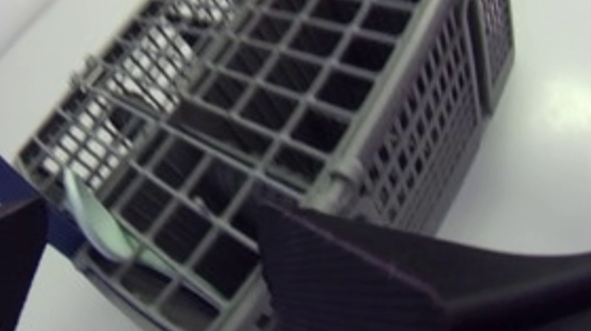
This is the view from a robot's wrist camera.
what is the distance from camera to the point at column 224, row 55 minus the distance to the pale utensil at pixel column 102, row 218
Measure in mm. A rough figure will do. Return JSON.
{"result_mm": 34}
What depth does the camera see the point at column 134, row 190 at? Measure in mm. A rough figure will do. Return JSON.
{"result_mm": 155}
Give me the depth of the point at column 319, row 30. Measure in mm. A rough figure will do. Return JSON.
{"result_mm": 166}
Identify whichever of the point at column 231, row 178 and the point at column 197, row 11 lies farther from the camera. Return JSON.
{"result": "point at column 197, row 11"}
